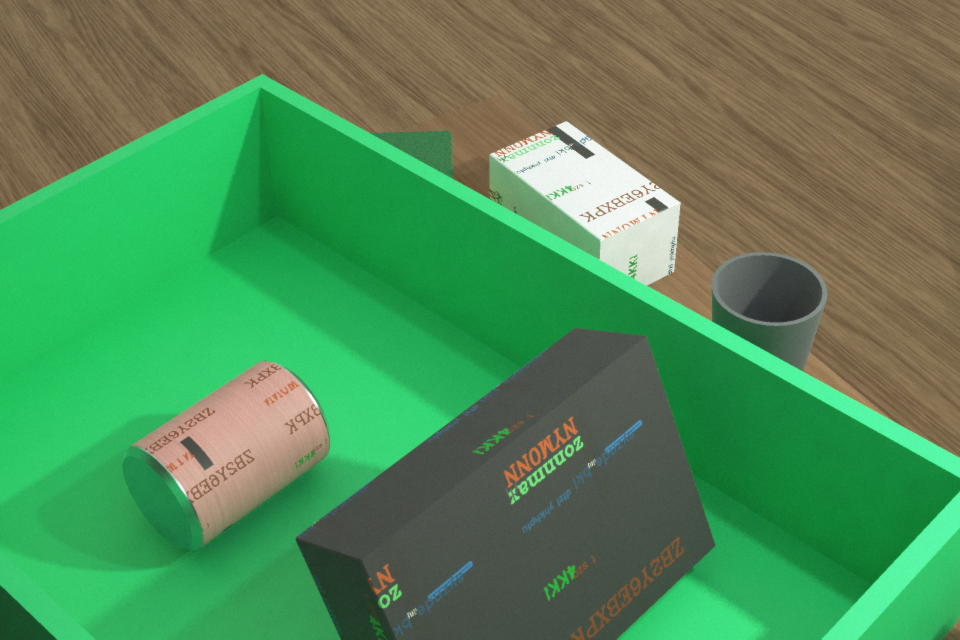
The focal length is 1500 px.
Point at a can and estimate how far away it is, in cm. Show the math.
Location: (226, 454)
Opposite edges: (142, 512), (315, 397)
Size in pixels = √((315 - 142)² + (512 - 397)²) = 208 px
Physical size ≈ 12.5 cm
Distance = focal length · physical size / size in pixels = 1500 · 12.5 / 208 = 90.1 cm
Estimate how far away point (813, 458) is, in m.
0.868
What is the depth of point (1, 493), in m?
0.952
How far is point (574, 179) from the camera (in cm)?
109.3
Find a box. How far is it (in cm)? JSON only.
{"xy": [523, 511], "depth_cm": 77.7}
